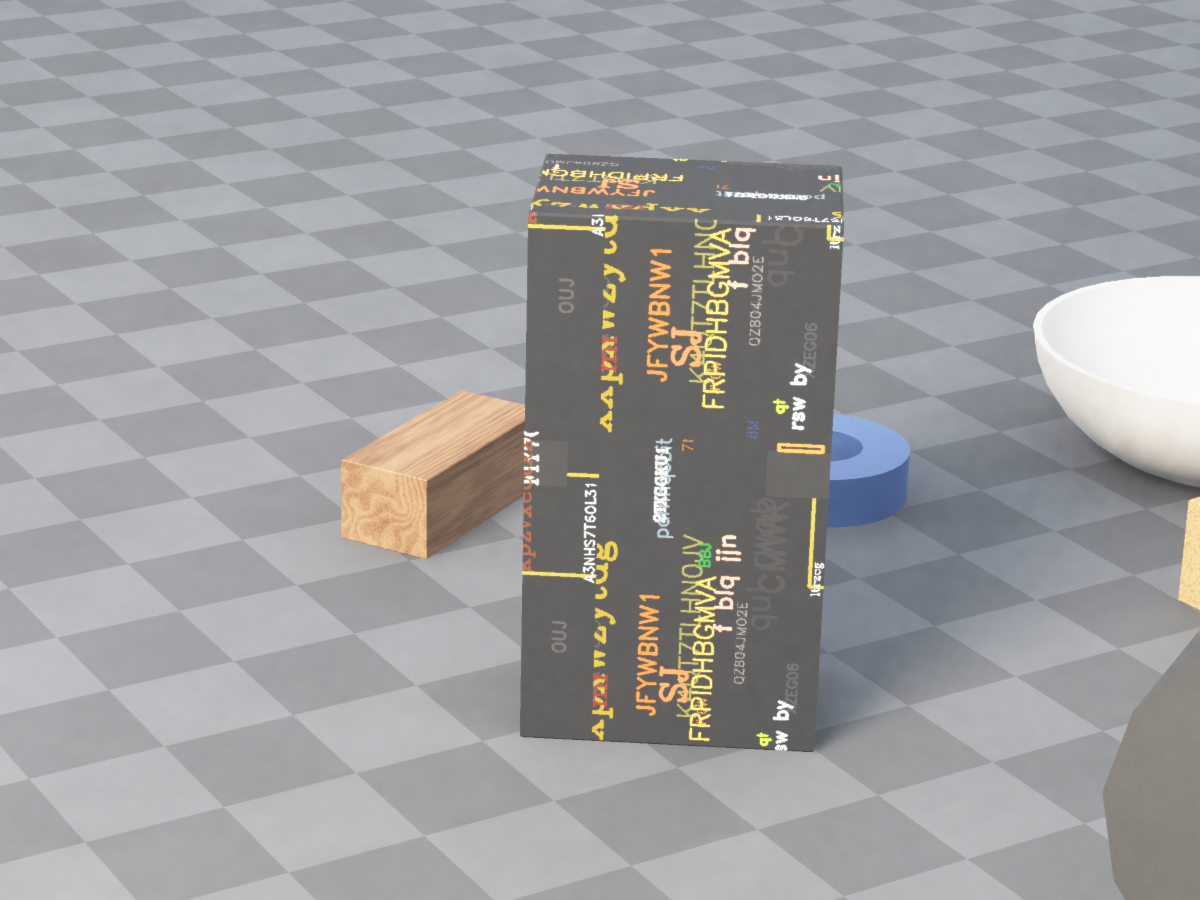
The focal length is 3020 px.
Hey, which is nearer the camera, the box at column 678, row 449 or the surface at column 958, row 406? Answer in a sentence. -> The closer one is the box at column 678, row 449.
Hey, which is nearer the camera, the surface at column 818, row 63 or the surface at column 640, row 662? Answer in a sentence. -> The closer one is the surface at column 640, row 662.
Hey, which is nearer the camera, the surface at column 510, row 354 or the block at column 435, row 475? Answer in a sentence. -> The closer one is the block at column 435, row 475.
Quick one: depth of the surface at column 772, row 595? A rough figure will do. Answer in a sentence. -> It's roughly 923 mm from the lens.
If I'm looking through this camera, how far away is the surface at column 721, row 581? A rough figure will do. Tell me briefly. -> 923 mm or so.
